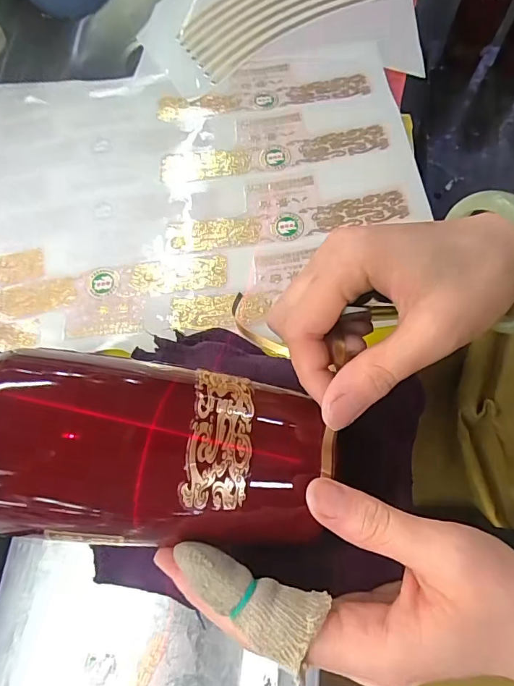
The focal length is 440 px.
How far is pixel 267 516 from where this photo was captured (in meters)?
0.200

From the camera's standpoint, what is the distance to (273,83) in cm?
39.7

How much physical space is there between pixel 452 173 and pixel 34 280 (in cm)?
79.3

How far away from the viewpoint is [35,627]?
0.889ft

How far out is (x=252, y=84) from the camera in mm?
397

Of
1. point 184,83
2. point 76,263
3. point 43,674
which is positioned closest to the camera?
point 43,674

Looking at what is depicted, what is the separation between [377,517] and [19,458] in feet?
0.500

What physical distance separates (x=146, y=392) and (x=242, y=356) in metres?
0.084

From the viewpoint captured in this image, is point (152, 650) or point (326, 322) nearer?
point (326, 322)

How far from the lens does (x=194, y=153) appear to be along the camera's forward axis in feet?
1.217

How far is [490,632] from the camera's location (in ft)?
0.541

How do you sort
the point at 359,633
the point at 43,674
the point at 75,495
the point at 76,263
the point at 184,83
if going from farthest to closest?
the point at 184,83
the point at 76,263
the point at 43,674
the point at 75,495
the point at 359,633

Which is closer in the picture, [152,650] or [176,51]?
[152,650]

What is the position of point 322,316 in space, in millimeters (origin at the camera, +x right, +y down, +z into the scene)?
(29, -12, 194)

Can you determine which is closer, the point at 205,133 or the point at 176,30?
the point at 205,133

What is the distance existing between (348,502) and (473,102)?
1017 millimetres

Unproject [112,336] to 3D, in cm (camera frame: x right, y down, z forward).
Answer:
(-10.6, -0.5, 32.2)

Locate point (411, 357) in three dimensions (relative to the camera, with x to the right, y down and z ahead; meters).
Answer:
(0.066, 0.006, 0.184)

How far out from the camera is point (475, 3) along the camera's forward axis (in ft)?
2.626

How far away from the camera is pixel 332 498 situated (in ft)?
0.602

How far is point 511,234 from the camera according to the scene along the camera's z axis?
0.194 m

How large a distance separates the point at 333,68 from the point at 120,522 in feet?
1.346

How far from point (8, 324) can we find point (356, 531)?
28.7cm
